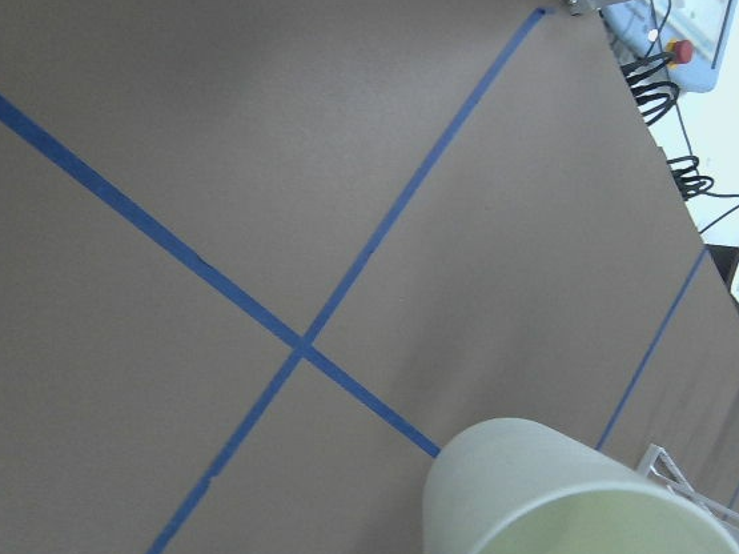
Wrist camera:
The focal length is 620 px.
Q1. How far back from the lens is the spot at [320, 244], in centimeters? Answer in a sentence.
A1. The spot at [320, 244] sits 43.0 centimeters from the camera.

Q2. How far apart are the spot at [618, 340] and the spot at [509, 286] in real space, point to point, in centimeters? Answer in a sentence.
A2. The Euclidean distance from the spot at [618, 340] to the spot at [509, 286] measures 19.5 centimeters.

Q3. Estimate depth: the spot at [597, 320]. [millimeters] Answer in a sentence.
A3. The spot at [597, 320] is at a depth of 637 millimeters.

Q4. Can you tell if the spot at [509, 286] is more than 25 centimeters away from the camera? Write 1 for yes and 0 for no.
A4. 1

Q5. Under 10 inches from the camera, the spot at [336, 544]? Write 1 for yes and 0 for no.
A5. 0

